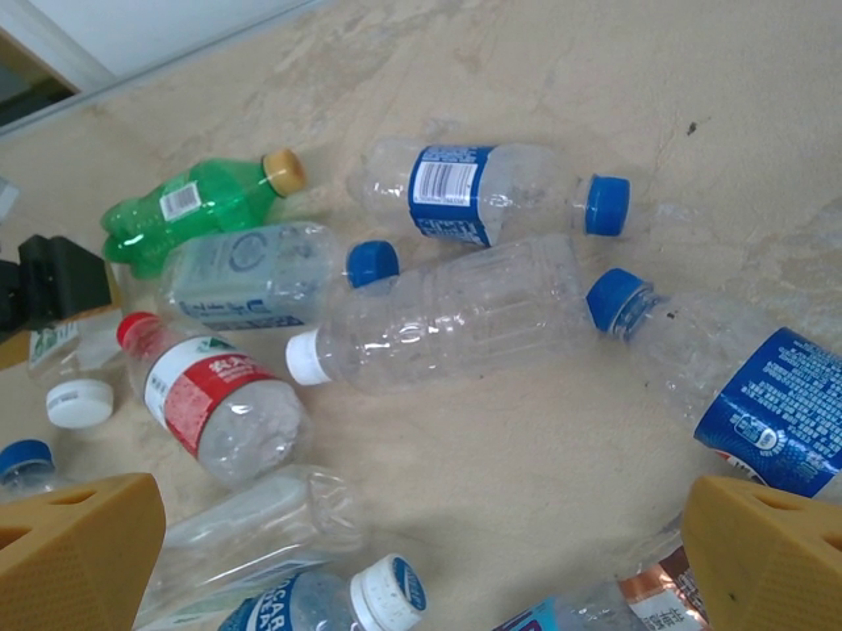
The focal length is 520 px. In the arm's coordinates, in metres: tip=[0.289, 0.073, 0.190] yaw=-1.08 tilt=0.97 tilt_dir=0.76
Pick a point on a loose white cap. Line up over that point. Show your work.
Loose white cap: pixel (79, 404)
Where the gripper would land: (562, 538)
Offset right in the image: about -0.308 m
Offset up in the image: about 0.086 m
Image right, in the arm's axes = (cos(yaw), sin(yaw)) = (cos(-1.08), sin(-1.08)) = (0.471, -0.882)
Image up, in the arm's axes = (-sin(yaw), cos(yaw)) = (0.882, 0.471)
Move = offset right * image right + offset up * image up = -0.308 * (0.471, -0.882) + 0.086 * (0.882, 0.471) = (-0.069, 0.312) m
New position = tip + move = (0.289, 0.073) + (-0.069, 0.312) = (0.220, 0.385) m
Distance to move = sqrt((-0.069)^2 + 0.312^2) = 0.320 m
Lined up to begin with (within 0.02 m)? 0.320 >= 0.02, so no
